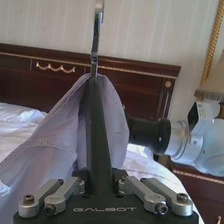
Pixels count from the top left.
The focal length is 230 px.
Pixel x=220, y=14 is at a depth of 5.8 feet.
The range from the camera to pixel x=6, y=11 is 6.6 feet.
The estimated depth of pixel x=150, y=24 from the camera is 6.1 feet.
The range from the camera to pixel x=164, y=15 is 6.0 feet.
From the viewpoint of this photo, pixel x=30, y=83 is 6.5 feet away.
